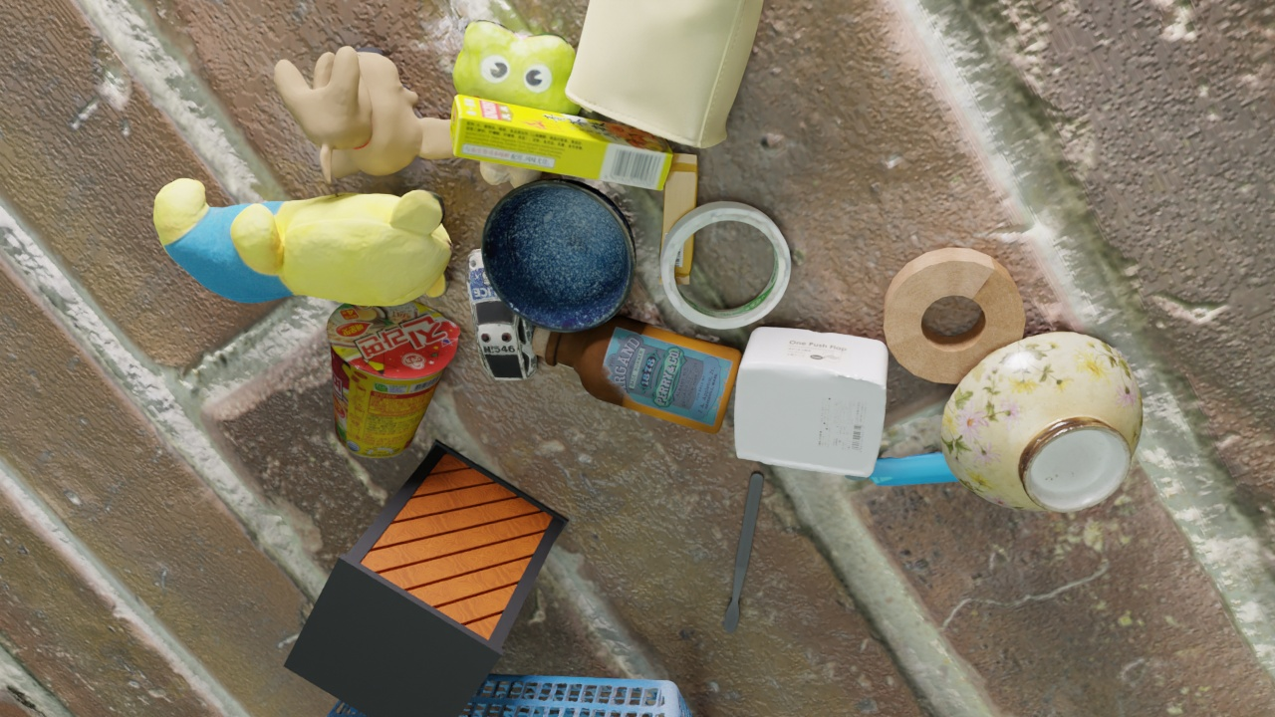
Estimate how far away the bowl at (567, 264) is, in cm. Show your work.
Edges: (481, 255), (635, 255)
Real size ≈ 11.3 cm
Size in the image = 635 - 481 = 154 px
Focal length ≈ 910 px
Distance = focal length * real size / size in the image = 910 * 11.3 / 154 = 66.8 cm
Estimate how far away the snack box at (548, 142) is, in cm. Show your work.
Edges: (450, 124), (672, 163)
Real size ≈ 15.3 cm
Size in the image = sqrt((672 - 450)^2 + (163 - 124)^2) = 225 px
Distance = focal length * real size / size in the image = 910 * 15.3 / 225 = 61.9 cm
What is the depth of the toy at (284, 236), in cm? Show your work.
Edges: (158, 238), (451, 251)
Real size ≈ 21.9 cm
Size in the image = sqrt((451 - 158)^2 + (251 - 238)^2) = 293 px
Distance = focal length * real size / size in the image = 910 * 21.9 / 293 = 68.0 cm
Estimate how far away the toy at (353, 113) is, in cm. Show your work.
Edges: (295, 120), (449, 121)
Real size ≈ 10.9 cm
Size in the image = sqrt((449 - 295)^2 + (121 - 120)^2) = 154 px
Distance = focal length * real size / size in the image = 910 * 10.9 / 154 = 64.4 cm
